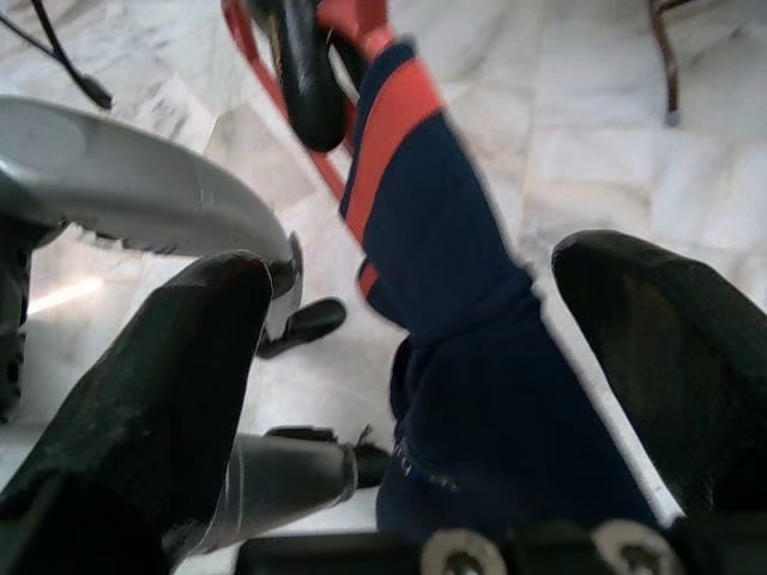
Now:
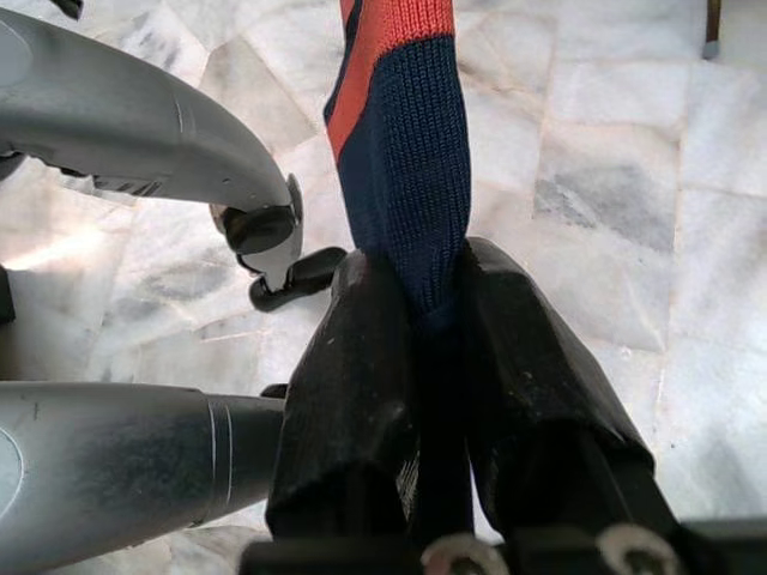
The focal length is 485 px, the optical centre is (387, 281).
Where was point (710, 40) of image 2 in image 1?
[672, 109]
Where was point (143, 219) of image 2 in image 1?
[149, 271]
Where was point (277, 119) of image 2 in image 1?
[278, 178]
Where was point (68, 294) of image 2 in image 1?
[74, 342]
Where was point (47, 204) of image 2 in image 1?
[58, 256]
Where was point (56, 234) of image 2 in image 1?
[66, 285]
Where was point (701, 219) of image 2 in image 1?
hidden
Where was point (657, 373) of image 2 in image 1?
hidden
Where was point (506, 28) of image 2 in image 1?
[489, 97]
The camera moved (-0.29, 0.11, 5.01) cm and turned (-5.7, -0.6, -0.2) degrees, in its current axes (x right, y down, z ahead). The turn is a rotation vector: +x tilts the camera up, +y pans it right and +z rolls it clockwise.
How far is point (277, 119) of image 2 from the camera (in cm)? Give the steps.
Same point in image 1: (278, 178)
Lens distortion: small
Corrected for the turn = (278, 178) rotated by (5.7, 0.6, 0.2) degrees = (281, 126)
Shift in y = 126 − 119 = 7 px, too small to triangulate
Depth by eye ≈ 95.4 cm
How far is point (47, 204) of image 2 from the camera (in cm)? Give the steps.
Same point in image 1: (58, 256)
Lens distortion: small
Corrected for the turn = (58, 256) rotated by (5.7, 0.6, 0.2) degrees = (62, 206)
Shift in x = 62 − 47 = 15 px
Pixels from centre = 62 − 387 = -325 px
Depth = (focal length × move right − pixels from centre × move ahead) / shift = (485 × (-0.29) − (-325) × 5.01) / 15 = (-140.65 − (-1628.25)) / 15 = 1487.6 / 15 = 99.2 cm
